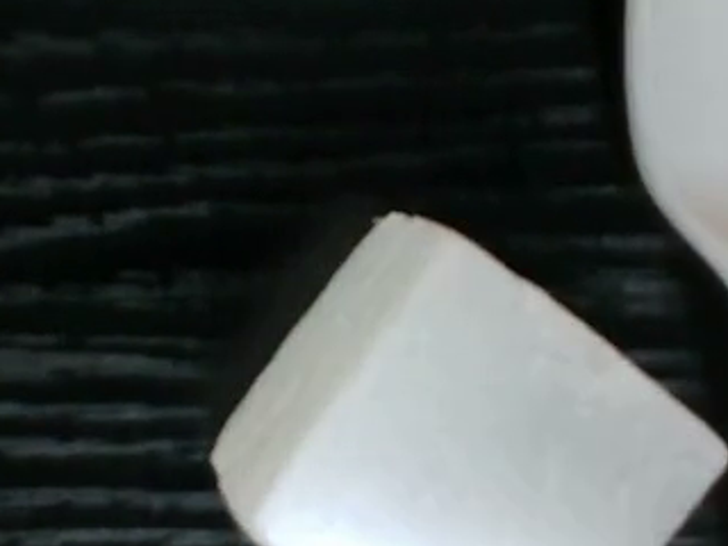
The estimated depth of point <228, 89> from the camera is 16 cm.
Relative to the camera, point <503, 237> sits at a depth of 17 cm.
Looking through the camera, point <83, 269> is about 16 cm away.
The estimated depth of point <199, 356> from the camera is 16 cm.
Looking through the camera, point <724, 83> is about 17 cm away.
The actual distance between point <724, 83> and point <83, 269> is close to 8 cm.
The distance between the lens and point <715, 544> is 18 cm.
